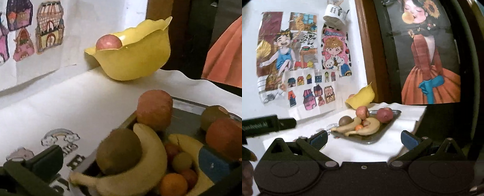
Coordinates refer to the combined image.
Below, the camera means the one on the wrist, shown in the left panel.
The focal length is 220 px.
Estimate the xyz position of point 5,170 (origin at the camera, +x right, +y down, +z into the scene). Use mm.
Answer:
(-53, 33, 82)

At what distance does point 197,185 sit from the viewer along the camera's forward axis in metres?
0.215

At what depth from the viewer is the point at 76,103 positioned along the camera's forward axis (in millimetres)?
401

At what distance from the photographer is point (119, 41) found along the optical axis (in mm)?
512

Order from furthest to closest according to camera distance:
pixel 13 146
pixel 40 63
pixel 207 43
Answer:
1. pixel 207 43
2. pixel 40 63
3. pixel 13 146

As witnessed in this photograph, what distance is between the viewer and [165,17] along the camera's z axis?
58.8 centimetres

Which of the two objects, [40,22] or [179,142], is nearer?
[179,142]

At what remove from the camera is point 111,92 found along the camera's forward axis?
458 mm

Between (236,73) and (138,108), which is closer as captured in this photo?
(138,108)

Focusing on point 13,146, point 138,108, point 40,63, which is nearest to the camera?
point 13,146

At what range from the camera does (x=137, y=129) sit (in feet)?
0.992

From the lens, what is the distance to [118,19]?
61.2 cm

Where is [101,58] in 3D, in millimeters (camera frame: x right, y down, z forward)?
(-43, -87, 460)

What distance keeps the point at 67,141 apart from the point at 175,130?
17.6 cm

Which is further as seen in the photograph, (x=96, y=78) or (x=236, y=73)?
(x=236, y=73)

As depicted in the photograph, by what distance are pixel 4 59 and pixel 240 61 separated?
0.821 meters

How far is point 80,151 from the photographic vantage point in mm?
286

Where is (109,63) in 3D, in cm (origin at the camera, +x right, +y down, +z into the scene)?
(-2.6, -7.5, 45.9)

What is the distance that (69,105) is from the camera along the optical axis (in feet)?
1.279

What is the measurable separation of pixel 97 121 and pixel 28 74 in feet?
0.540

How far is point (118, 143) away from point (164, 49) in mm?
294

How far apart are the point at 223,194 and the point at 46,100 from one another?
37.8cm

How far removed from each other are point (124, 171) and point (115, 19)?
487 mm
